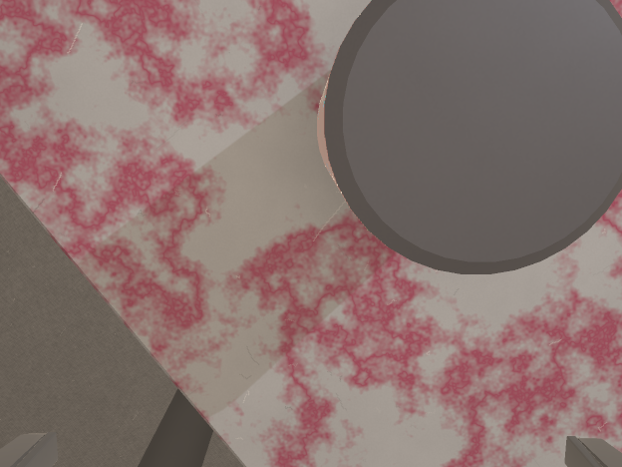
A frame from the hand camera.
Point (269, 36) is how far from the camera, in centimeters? 22.7 centimeters
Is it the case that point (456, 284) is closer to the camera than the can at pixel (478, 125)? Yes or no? no
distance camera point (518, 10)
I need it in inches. 4.8 inches
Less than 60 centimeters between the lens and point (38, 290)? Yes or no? no
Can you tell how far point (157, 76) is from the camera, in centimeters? 22.9 centimeters
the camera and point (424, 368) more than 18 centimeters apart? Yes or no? yes
